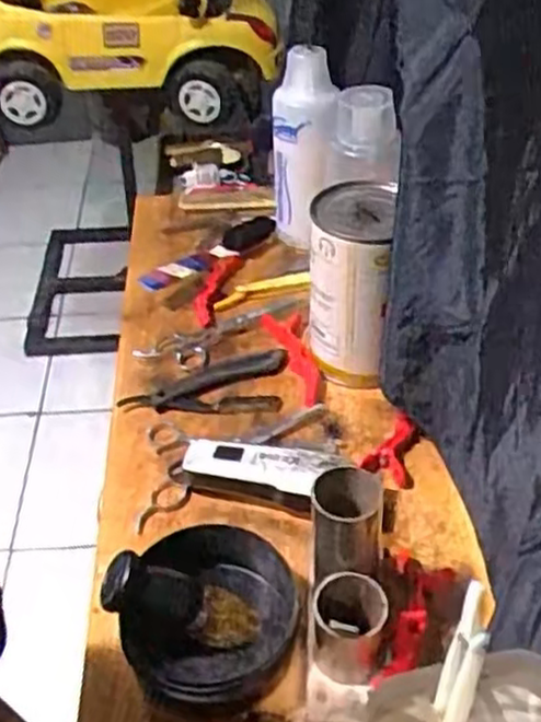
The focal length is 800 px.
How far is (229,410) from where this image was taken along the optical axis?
61.8 centimetres

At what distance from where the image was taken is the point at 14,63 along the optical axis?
5.477ft

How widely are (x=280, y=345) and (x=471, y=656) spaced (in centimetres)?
36.8

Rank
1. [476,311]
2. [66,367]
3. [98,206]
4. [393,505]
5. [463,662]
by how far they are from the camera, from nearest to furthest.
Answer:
[463,662] < [476,311] < [393,505] < [66,367] < [98,206]

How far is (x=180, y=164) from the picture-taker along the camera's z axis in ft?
5.13

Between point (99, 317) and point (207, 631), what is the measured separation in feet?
5.72

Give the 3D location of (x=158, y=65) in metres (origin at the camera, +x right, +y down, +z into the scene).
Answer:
(-0.246, -0.650, 1.703)

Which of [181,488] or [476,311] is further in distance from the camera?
[181,488]

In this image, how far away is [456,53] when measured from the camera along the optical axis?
492 millimetres

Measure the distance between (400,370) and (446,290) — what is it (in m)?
0.07

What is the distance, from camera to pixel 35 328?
81.46 inches

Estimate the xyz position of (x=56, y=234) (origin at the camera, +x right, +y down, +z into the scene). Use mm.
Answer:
(-680, -401, 2489)

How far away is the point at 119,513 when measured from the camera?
1.765 feet

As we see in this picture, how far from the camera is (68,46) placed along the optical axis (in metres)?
1.71

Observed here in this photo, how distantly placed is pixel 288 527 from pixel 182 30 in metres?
1.39

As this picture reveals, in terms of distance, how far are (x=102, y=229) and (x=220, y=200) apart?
176.3 cm

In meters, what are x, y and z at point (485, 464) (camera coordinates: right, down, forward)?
(0.130, 0.062, 0.488)

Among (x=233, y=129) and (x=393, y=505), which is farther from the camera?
(x=233, y=129)

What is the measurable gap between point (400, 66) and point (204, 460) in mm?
291

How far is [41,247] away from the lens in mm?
2518

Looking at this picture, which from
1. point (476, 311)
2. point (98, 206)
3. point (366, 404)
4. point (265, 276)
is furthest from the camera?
point (98, 206)

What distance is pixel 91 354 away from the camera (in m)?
1.99

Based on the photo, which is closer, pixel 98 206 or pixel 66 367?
pixel 66 367
